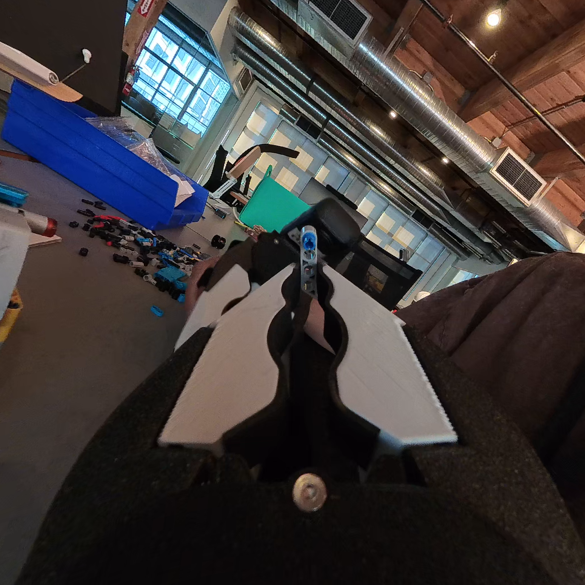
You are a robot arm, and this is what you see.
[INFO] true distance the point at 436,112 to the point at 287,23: 268.9 centimetres
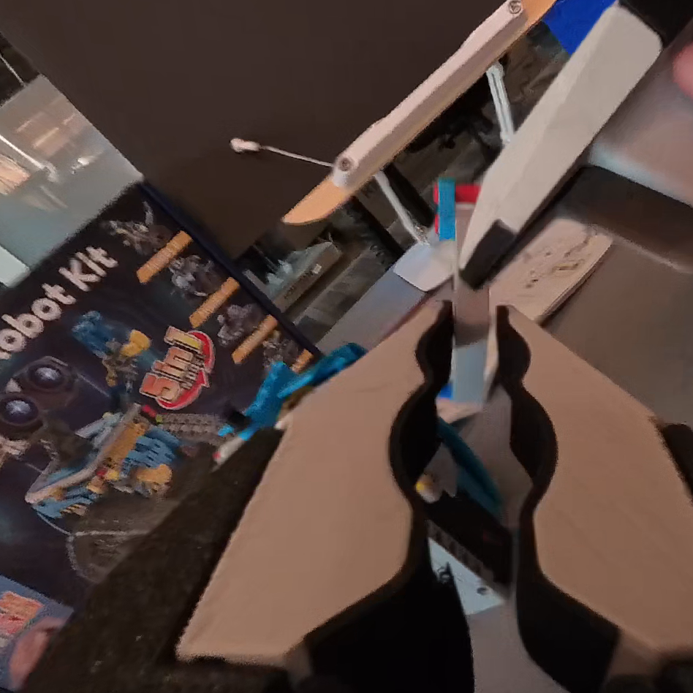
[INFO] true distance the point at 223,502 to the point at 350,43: 49.2 centimetres
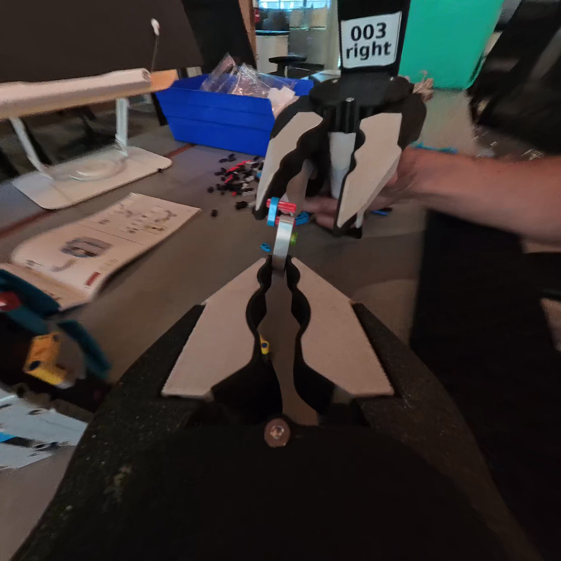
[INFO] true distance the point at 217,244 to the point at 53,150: 302.2 centimetres
